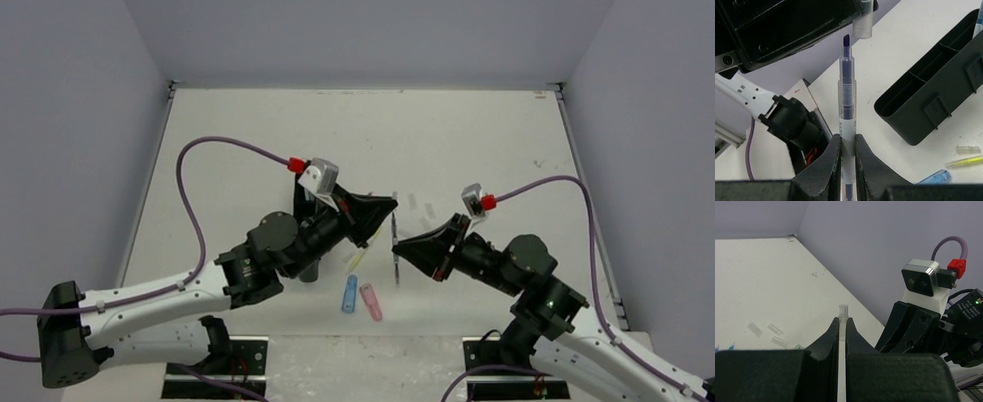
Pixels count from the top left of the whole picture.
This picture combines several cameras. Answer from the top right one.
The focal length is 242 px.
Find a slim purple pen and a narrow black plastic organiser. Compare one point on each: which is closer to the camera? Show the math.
Slim purple pen: pixel (846, 92), depth ≈ 12.6 cm
Narrow black plastic organiser: pixel (938, 86), depth ≈ 37.3 cm
Compare the depths: 12.6 < 37.3
Answer: slim purple pen
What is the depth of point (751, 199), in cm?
3.2
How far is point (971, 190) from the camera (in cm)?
3.3
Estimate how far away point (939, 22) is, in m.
0.584
